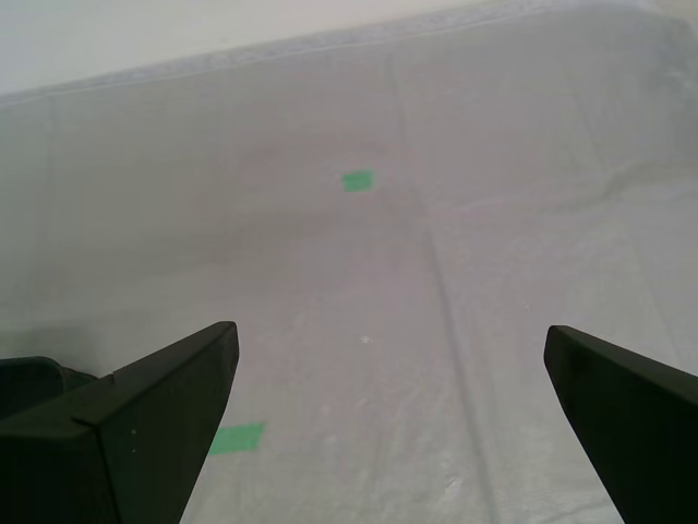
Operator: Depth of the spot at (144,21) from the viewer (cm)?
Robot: ~41.4 cm
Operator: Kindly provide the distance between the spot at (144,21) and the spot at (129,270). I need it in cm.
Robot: ~24.9 cm
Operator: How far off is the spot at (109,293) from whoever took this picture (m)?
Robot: ~0.375 m
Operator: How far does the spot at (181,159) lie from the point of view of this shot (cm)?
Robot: ~42.0 cm
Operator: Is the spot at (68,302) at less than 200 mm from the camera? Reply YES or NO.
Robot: NO
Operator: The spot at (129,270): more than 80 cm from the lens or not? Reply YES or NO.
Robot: NO
